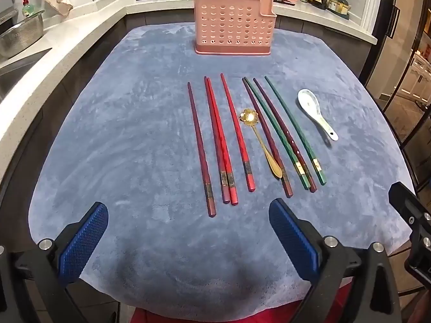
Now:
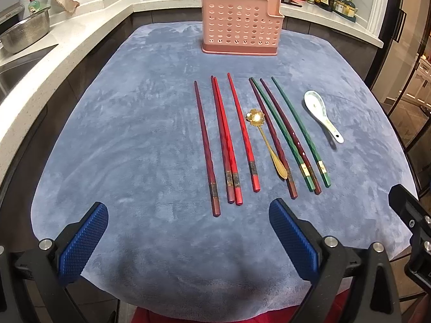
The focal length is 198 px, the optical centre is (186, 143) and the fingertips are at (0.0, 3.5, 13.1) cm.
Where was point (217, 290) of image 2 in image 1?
[215, 290]
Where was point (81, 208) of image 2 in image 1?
[80, 209]
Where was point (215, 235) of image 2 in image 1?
[212, 235]
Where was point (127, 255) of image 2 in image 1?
[125, 257]
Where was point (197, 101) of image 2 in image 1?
[190, 102]
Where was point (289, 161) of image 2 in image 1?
[284, 159]
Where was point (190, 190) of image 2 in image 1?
[186, 191]
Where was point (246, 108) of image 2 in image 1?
[239, 108]
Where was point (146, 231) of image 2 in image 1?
[143, 233]
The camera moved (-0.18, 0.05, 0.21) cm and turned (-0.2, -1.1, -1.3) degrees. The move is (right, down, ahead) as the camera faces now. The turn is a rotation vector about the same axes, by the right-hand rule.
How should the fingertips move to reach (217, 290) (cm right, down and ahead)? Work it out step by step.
Same point in image 1: (215, 290)
Lens distortion: too large to triangulate
Estimated depth ≈ 15.6 cm
Right of the camera ≈ 3.1 cm
Down from the camera ≈ 14.8 cm
From the fingertips = (right, down, depth) - fingertips = (3.1, 14.8, 15.6) - (0.0, 3.5, 13.1) = (3.1, 11.3, 2.5) cm
Would the fingertips close on that exact spot? no
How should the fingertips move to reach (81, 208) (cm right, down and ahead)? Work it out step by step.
Same point in image 1: (80, 209)
Lens distortion: too large to triangulate
Estimated depth ≈ 21.7 cm
Right of the camera ≈ -13.4 cm
Down from the camera ≈ 8.3 cm
From the fingertips = (right, down, depth) - fingertips = (-13.4, 8.3, 21.7) - (0.0, 3.5, 13.1) = (-13.4, 4.8, 8.6) cm
Would the fingertips close on that exact spot? no
